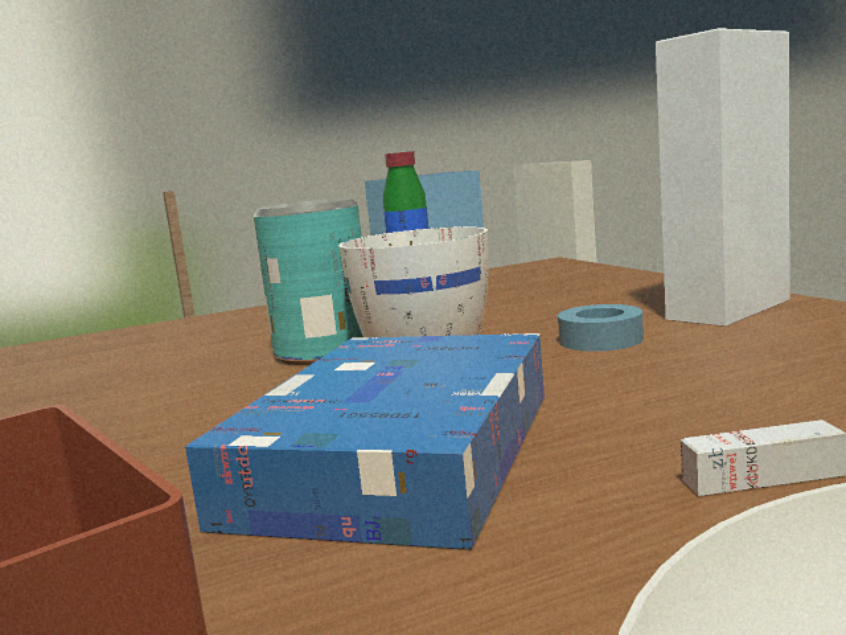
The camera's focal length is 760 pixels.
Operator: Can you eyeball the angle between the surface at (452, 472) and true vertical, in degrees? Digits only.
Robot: 0
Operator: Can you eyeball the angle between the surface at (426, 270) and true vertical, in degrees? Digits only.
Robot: 4
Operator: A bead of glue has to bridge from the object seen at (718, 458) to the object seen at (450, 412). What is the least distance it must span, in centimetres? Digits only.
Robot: 7
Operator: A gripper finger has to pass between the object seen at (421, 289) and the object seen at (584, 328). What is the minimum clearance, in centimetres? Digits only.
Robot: 5
